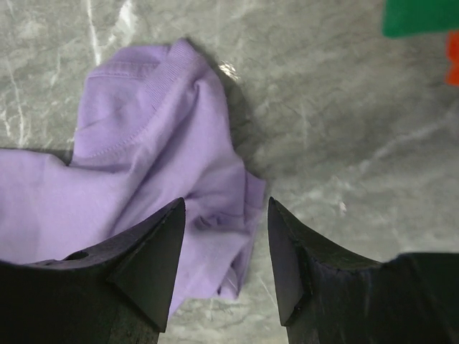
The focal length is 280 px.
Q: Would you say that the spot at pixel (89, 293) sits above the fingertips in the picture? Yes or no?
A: No.
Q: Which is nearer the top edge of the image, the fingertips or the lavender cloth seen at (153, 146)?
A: The lavender cloth seen at (153, 146).
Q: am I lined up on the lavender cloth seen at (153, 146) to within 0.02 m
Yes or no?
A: No.
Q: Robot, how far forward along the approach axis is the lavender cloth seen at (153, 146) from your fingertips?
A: 0.034 m.
